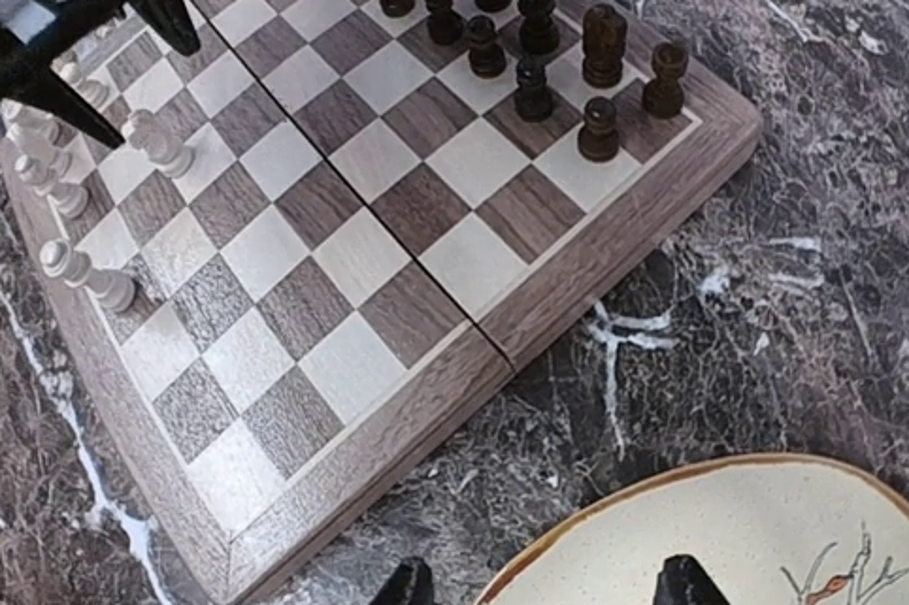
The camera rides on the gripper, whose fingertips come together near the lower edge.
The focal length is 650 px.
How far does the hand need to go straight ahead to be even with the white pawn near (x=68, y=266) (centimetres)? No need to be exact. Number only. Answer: 11
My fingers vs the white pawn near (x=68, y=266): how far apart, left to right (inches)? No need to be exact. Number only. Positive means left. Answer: 7
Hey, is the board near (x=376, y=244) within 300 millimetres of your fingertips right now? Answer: Yes
